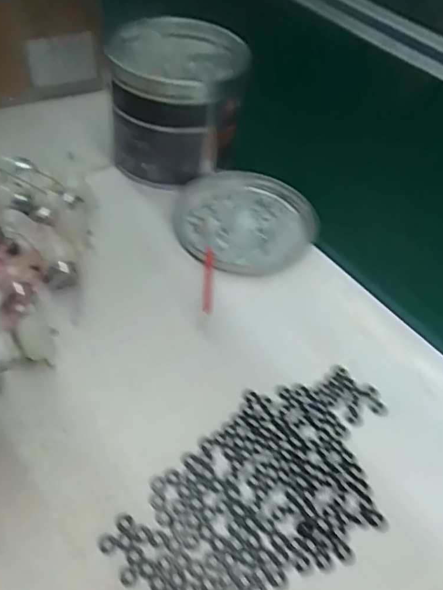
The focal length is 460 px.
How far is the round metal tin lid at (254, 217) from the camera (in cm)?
43.9
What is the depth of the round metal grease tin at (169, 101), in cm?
45.7
